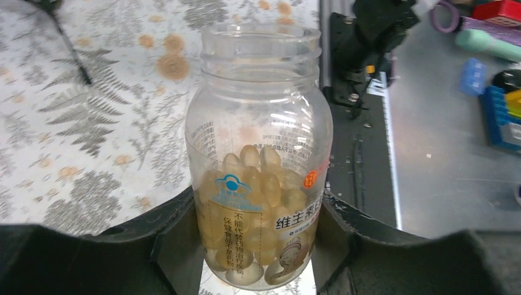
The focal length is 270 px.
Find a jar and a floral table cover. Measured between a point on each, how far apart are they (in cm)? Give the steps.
Jar: pixel (259, 123), depth ≈ 7.0 cm
Floral table cover: pixel (94, 163), depth ≈ 31.7 cm
Gap across the image ≈ 20.2 cm
Depth gap = 31.7 - 7.0 = 24.7 cm
Total distance = √(gap across the image² + depth gap²) = √(20.2² + 24.7²) = 31.9 cm
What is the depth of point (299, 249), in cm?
9.5
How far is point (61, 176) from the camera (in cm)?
30.2
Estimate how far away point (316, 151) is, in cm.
7.7
